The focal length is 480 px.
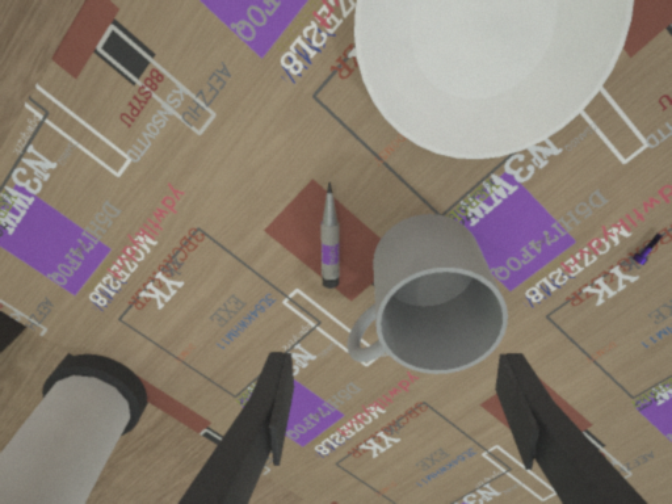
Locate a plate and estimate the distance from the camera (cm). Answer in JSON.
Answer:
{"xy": [486, 67], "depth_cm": 30.8}

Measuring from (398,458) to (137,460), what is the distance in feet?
5.79

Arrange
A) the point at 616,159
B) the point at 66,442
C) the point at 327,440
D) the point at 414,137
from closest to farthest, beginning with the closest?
the point at 414,137, the point at 616,159, the point at 66,442, the point at 327,440

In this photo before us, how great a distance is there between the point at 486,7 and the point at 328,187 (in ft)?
0.49

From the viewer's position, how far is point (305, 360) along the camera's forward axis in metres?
0.43

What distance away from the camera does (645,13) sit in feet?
0.96

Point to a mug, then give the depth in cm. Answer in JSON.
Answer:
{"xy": [433, 303], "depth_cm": 39.2}

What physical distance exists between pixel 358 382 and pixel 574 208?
0.763 ft

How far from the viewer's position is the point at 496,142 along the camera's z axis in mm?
313

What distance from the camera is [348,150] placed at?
34.1 cm

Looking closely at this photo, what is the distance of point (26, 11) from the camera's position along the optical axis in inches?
45.93

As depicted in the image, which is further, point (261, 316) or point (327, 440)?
point (327, 440)

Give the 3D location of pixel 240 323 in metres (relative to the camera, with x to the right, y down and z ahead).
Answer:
(-0.082, 0.062, 0.416)

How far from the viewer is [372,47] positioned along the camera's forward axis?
0.29 m

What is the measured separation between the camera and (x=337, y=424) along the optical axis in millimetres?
467

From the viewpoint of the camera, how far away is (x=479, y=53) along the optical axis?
304 millimetres

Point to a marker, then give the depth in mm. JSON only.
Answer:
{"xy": [330, 243], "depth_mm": 360}

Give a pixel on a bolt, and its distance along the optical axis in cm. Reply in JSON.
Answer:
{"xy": [647, 250], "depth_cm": 35.8}

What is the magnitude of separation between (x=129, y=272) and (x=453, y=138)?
0.903ft

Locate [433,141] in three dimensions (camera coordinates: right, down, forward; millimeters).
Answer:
(63, -72, 313)

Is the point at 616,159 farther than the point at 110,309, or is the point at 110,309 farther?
the point at 110,309
